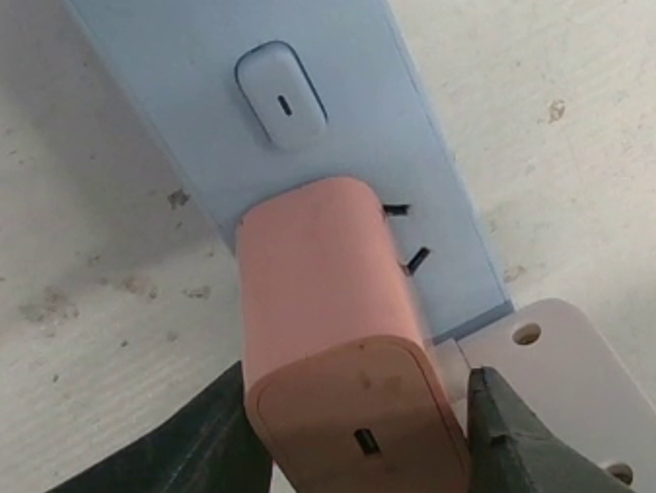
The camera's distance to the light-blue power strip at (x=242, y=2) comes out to 13 cm.
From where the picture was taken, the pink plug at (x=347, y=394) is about 12 cm away.
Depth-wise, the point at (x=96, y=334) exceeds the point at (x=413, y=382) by 6 cm.
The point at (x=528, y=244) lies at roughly 22 cm from the camera.
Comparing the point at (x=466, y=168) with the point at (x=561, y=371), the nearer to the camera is the point at (x=561, y=371).
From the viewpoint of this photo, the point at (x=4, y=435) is 18 cm away.
